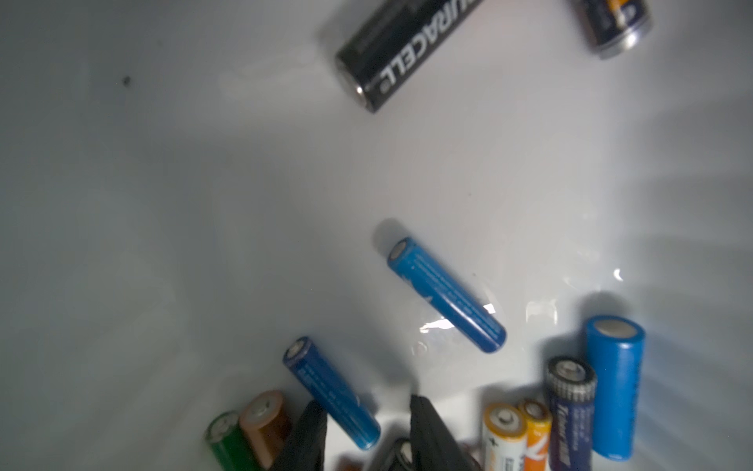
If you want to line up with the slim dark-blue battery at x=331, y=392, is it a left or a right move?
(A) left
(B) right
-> A
